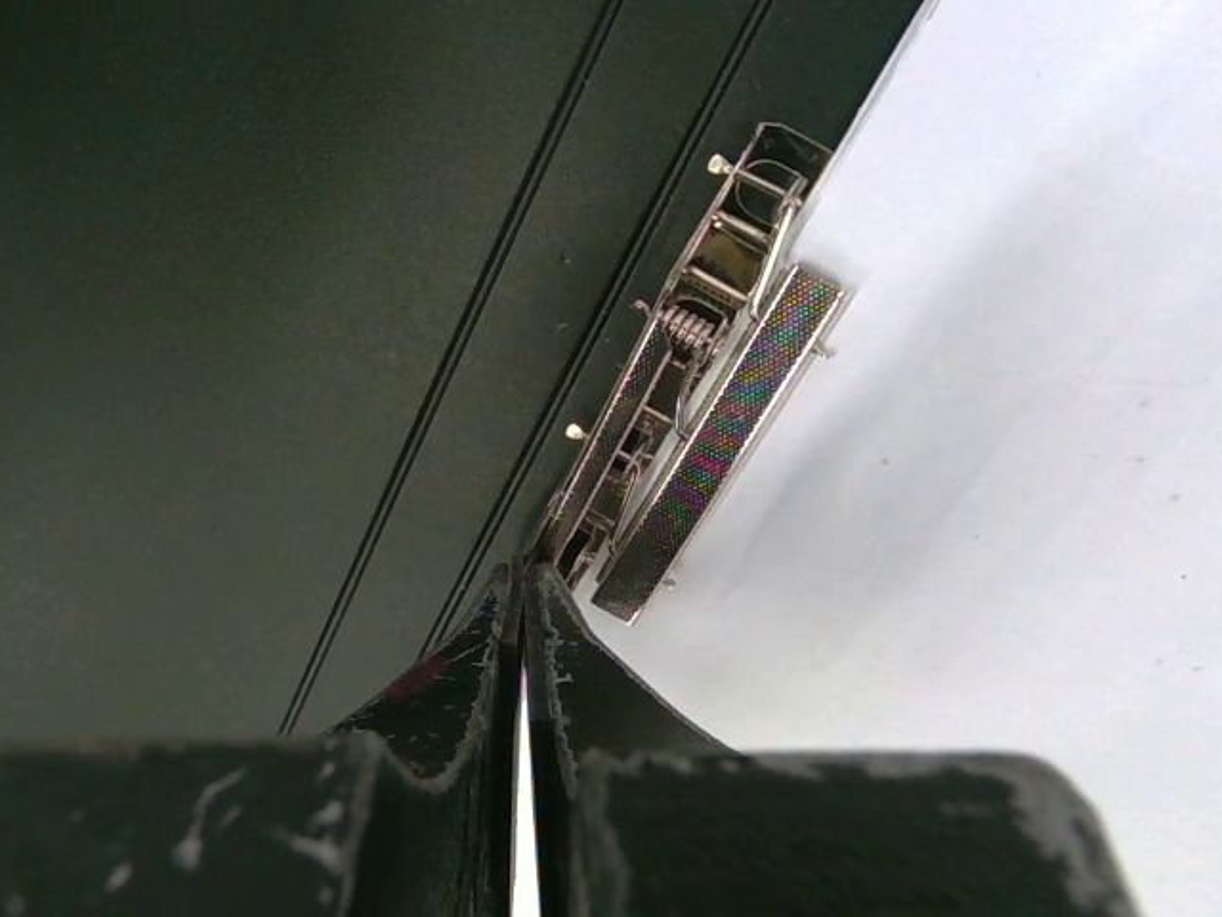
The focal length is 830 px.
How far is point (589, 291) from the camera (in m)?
0.180
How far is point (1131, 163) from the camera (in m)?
0.160
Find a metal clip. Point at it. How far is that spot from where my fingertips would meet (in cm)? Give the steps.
Where the fingertips would meet: at (526, 578), depth ≈ 14.9 cm
Metal clip: at (741, 314), depth ≈ 17.8 cm
Ahead = object depth - fingertip depth = 17.8 - 14.9 = 2.9 cm
Right of the fingertips ≈ 4.6 cm
Down from the fingertips ≈ -5.3 cm
Straight-line distance = √(ahead² + right² + down²) = √(2.9² + 4.6² + (-5.3)²) = 7.6 cm
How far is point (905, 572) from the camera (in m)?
0.193
